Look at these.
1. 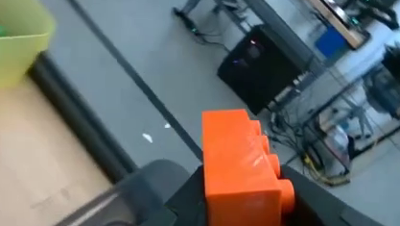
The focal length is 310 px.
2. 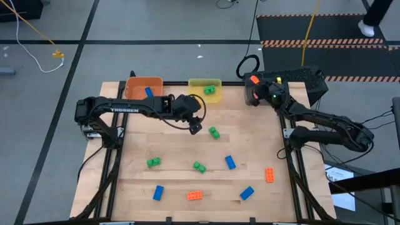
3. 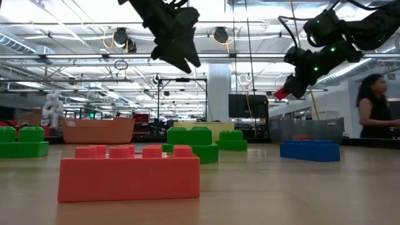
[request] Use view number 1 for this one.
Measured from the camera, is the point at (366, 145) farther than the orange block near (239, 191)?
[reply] Yes
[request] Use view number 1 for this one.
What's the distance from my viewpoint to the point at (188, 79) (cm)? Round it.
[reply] About 206 cm
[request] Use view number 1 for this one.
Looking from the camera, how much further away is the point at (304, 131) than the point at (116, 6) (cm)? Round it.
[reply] About 40 cm
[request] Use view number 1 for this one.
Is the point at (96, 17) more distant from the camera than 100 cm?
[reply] Yes
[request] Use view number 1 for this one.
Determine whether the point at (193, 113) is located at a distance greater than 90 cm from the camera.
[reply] Yes
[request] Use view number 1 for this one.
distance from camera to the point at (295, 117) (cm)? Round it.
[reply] About 259 cm
